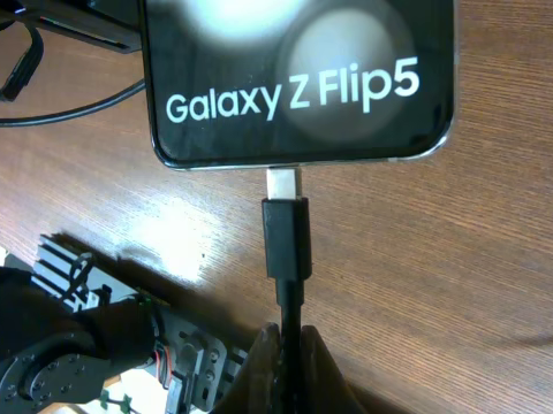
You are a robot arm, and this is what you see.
1. How far does point [12, 131] lie from the point of view of this shot? Give it in cm.
53.4 centimetres, roughly.
2. Along the viewing direction, how far away is point [174, 75]? Give it in cm.
8.7 centimetres or so.
3. Depth-wise, which is further back, point [165, 136] or point [521, 344]?
Point [521, 344], by depth.
4. Point [262, 299] or point [530, 22], which one's closer?
Point [530, 22], I think.
5. Measure the straight-line distance from point [521, 344] to point [165, 136]. Give it in cm.
I'd say 25.7 centimetres.
6. Find the distance between point [172, 140] and the camera. Give it in cm.
Point [172, 140] sits about 9.1 centimetres away.
